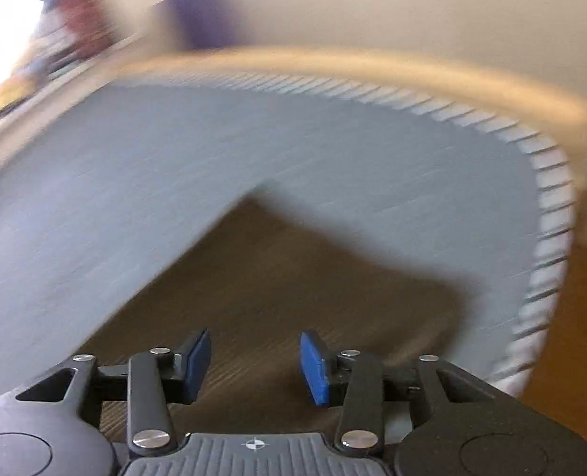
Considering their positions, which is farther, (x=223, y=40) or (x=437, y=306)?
(x=223, y=40)

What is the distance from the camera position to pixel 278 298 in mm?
326

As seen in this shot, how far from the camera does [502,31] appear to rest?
2.041ft

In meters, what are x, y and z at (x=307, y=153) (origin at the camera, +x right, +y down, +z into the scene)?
(0.020, -0.118, 0.485)

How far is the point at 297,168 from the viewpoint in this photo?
46.9cm

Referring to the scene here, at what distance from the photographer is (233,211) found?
1.427 ft

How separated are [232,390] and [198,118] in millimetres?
570

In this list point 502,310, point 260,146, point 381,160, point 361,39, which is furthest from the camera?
point 361,39

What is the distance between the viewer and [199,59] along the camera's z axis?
32.20 inches

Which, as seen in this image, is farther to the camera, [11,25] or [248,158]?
[11,25]

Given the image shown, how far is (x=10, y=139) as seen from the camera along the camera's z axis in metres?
1.05

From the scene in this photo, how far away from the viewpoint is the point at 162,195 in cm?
51.5

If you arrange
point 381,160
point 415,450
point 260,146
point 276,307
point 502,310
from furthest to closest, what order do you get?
point 260,146, point 381,160, point 276,307, point 502,310, point 415,450

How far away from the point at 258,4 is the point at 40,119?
3.211 ft

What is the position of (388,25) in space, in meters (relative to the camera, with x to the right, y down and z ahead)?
(0.266, -0.571, 0.800)

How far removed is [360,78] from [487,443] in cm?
55.5

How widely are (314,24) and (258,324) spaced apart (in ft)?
3.15

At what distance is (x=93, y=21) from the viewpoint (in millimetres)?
1075

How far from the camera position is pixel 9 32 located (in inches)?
41.82

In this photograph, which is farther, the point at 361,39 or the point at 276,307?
the point at 361,39

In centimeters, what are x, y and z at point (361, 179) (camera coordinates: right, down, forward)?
(8.3, -7.1, 41.9)

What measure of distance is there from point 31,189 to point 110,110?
363 millimetres

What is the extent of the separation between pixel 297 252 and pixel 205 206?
167 mm
